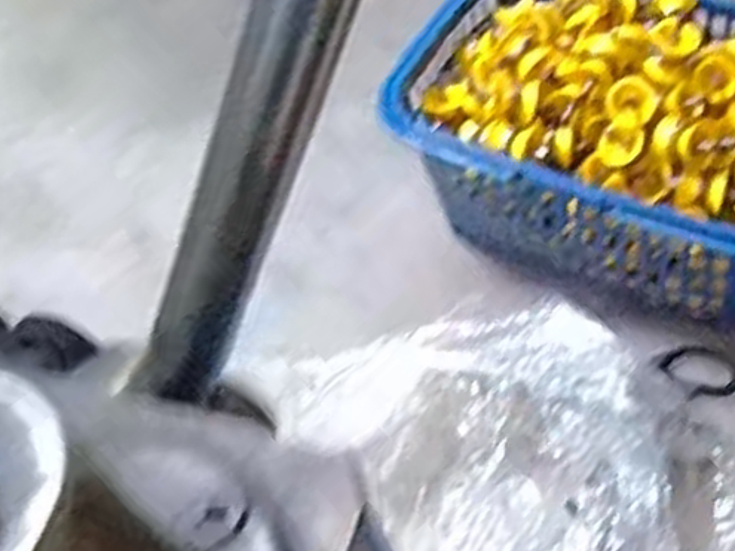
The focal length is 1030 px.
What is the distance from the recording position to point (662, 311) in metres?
0.567

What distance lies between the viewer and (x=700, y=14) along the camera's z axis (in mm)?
577

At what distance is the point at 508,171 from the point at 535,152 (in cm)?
2.2

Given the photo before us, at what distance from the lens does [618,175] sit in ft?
1.733

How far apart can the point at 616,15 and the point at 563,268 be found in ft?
0.491

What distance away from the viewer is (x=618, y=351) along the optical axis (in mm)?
469

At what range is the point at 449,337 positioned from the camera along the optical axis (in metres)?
0.508

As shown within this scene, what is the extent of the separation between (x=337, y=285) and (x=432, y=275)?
0.056m

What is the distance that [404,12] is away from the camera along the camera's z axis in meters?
0.772

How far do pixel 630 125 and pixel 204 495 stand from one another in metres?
0.405

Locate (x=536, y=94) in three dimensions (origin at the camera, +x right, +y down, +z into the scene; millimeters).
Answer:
(88, -95, 531)

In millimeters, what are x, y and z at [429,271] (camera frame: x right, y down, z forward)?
(39, -3, 631)

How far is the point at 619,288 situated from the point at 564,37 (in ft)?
0.485

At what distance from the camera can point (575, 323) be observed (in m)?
0.489

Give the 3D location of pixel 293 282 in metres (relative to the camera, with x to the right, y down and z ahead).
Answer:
(-0.040, 0.004, 0.630)

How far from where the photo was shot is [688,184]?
502mm

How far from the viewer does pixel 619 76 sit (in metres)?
0.527

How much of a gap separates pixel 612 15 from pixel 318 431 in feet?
0.939
